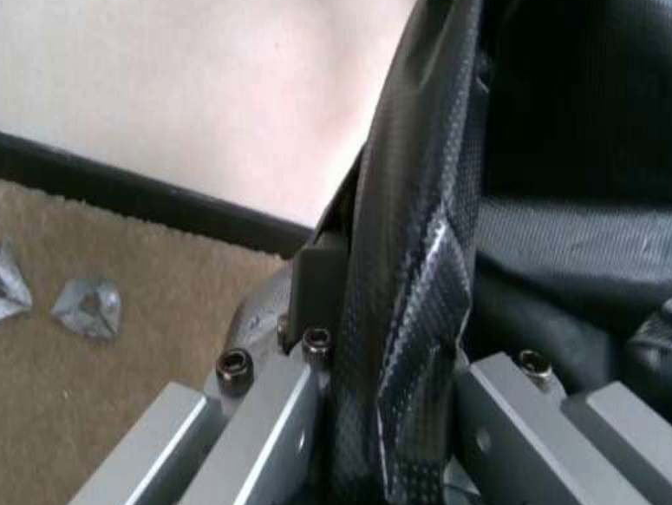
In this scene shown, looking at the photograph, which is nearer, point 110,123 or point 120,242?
point 110,123

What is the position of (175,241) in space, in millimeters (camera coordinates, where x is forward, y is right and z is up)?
(481, -185, 10)

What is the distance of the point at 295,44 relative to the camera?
34.2 centimetres

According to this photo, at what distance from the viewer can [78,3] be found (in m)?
0.29

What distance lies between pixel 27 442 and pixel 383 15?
399 millimetres

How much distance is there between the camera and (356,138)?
1.412 feet

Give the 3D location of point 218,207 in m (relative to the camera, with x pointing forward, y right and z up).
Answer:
(0.468, -0.131, 0.038)

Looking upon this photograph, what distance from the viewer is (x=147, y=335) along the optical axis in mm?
437

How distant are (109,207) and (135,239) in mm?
37

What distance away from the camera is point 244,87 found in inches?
14.29

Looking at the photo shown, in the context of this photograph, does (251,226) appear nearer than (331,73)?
No

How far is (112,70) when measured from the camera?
33.1 centimetres

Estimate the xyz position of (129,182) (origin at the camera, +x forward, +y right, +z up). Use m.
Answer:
(0.421, -0.211, 0.053)

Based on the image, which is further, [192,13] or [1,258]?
[1,258]

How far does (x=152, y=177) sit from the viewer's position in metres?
0.42

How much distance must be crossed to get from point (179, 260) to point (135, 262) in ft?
0.15

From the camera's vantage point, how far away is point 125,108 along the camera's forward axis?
358mm

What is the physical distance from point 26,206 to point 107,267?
0.09m

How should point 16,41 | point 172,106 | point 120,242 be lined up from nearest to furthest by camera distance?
point 16,41
point 172,106
point 120,242

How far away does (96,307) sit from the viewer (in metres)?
0.41

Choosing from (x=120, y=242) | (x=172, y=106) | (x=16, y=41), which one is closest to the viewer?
(x=16, y=41)

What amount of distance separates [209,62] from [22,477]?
299mm

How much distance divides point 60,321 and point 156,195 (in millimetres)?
129
